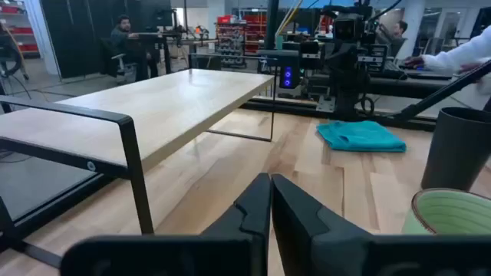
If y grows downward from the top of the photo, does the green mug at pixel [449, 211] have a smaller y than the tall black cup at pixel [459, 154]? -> no
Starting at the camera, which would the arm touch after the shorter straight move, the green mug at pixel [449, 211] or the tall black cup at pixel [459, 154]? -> the green mug
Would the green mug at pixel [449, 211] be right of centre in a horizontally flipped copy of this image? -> no
